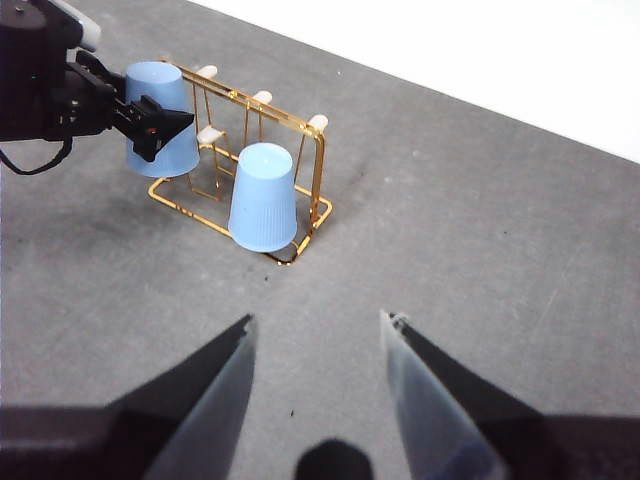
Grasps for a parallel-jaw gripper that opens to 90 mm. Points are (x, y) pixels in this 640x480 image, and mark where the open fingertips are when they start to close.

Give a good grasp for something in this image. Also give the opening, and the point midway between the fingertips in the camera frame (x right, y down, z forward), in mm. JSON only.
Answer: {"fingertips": [[225, 186], [303, 188]], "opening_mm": 82, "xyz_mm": [-67, -55, 480]}

